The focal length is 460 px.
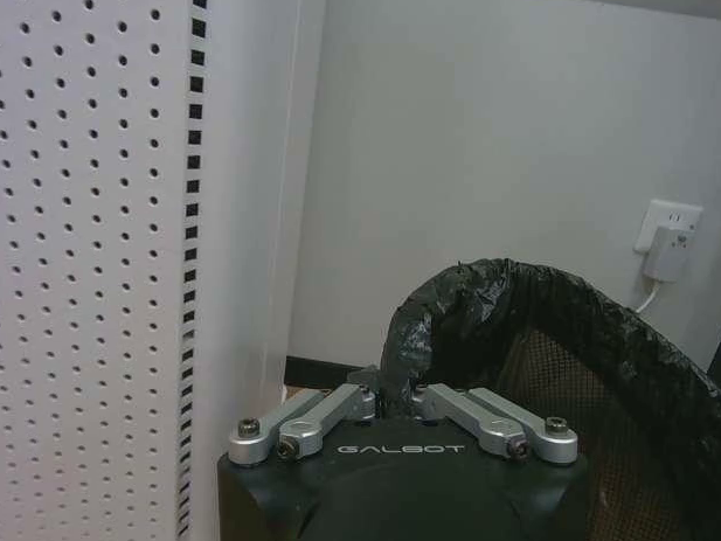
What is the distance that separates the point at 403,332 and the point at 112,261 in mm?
177

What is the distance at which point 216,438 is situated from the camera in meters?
0.333

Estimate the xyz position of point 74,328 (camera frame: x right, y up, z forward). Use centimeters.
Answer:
(-17.9, -3.7, 28.7)

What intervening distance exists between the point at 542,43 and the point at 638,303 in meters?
0.445

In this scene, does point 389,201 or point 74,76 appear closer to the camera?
point 74,76

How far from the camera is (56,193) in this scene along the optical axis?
0.261 meters

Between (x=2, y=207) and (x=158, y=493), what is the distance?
0.213 m

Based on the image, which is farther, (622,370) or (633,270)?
(633,270)

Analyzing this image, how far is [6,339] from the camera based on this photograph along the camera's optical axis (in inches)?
11.44

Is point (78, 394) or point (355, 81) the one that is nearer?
point (78, 394)

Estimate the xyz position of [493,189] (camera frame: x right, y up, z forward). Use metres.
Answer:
(0.210, 0.127, 0.726)

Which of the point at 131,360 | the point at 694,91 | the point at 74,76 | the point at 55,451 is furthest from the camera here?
the point at 694,91

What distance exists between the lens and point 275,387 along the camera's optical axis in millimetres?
541

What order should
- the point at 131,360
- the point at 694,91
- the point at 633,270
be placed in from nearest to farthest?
the point at 131,360, the point at 694,91, the point at 633,270

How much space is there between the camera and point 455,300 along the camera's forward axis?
10.00 inches

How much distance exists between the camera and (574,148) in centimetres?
70.1

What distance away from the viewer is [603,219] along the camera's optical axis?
0.731 m

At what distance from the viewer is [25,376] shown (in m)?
0.299

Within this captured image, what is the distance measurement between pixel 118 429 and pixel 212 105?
22.1cm

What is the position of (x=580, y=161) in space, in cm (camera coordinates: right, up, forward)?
(33.9, 16.8, 70.6)

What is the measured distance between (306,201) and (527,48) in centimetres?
39.8

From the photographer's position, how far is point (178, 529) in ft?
1.115

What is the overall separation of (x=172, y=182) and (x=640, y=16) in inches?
27.63
